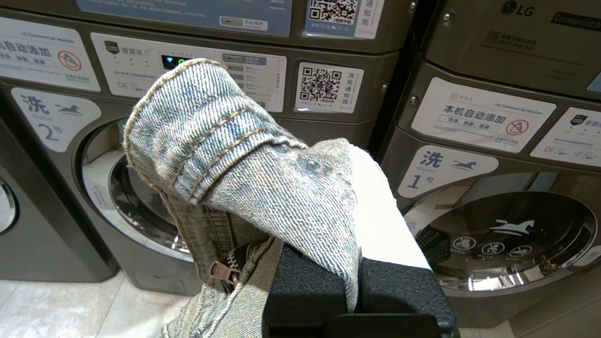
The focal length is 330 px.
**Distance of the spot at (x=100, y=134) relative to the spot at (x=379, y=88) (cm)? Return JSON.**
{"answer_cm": 51.4}

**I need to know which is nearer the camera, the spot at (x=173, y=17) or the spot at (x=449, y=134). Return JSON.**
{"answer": "spot at (x=173, y=17)"}

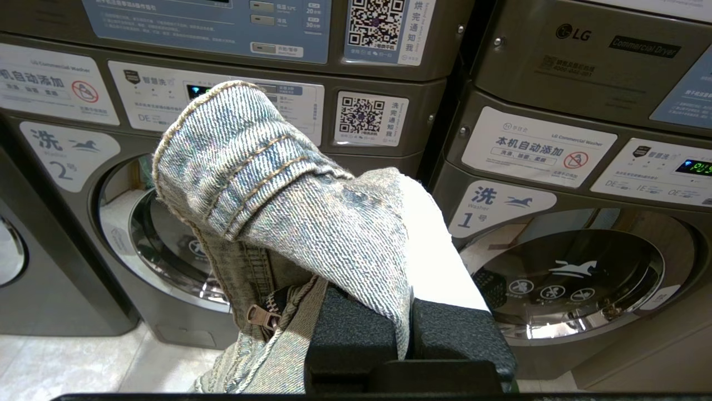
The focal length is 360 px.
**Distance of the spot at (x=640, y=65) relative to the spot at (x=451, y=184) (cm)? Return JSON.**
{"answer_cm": 28.8}

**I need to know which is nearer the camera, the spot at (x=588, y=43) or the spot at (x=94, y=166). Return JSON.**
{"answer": "spot at (x=588, y=43)"}

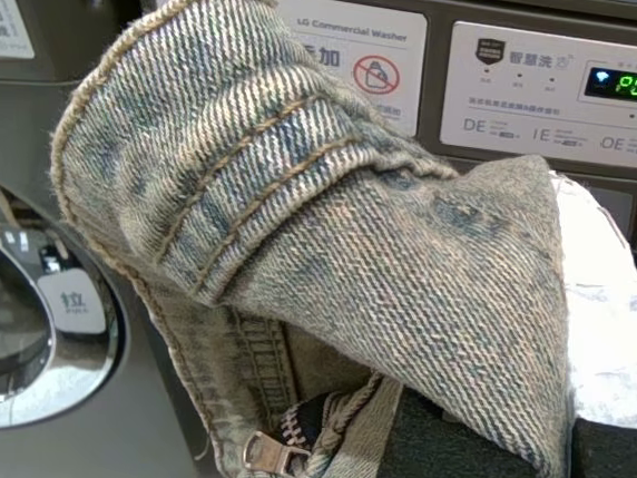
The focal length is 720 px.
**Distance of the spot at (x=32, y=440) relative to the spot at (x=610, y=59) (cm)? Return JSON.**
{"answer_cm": 91.2}

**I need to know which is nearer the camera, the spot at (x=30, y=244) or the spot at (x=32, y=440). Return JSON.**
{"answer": "spot at (x=30, y=244)"}

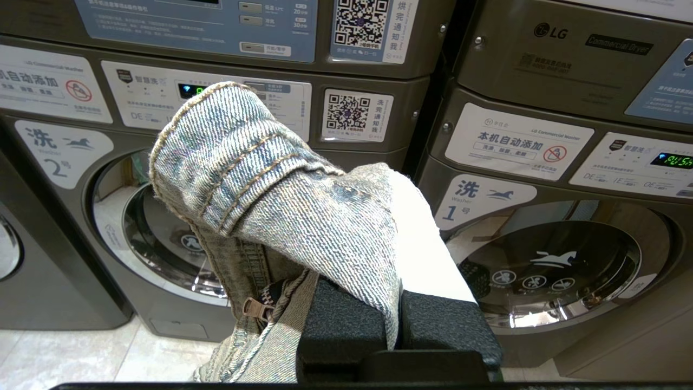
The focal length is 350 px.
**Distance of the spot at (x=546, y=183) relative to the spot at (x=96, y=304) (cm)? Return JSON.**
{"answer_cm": 118.5}

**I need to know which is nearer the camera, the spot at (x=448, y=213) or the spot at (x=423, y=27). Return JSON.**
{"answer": "spot at (x=423, y=27)"}

